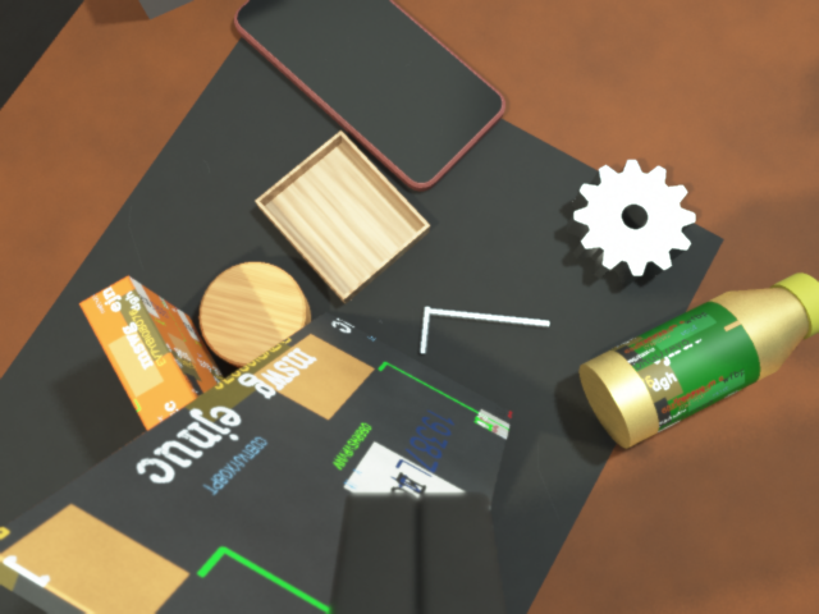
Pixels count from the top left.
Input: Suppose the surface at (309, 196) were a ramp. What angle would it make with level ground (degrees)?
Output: 0
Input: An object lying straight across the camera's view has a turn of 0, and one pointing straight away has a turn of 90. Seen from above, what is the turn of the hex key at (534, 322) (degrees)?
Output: 6
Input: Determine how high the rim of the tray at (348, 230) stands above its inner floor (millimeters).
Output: 10
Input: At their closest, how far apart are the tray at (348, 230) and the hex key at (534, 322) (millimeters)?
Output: 28
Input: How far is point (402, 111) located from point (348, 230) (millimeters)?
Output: 70
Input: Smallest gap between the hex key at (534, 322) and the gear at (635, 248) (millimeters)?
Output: 35
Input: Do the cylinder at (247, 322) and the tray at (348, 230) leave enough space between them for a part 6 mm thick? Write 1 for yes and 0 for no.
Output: 1
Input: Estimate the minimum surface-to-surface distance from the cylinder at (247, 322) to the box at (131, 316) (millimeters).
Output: 4
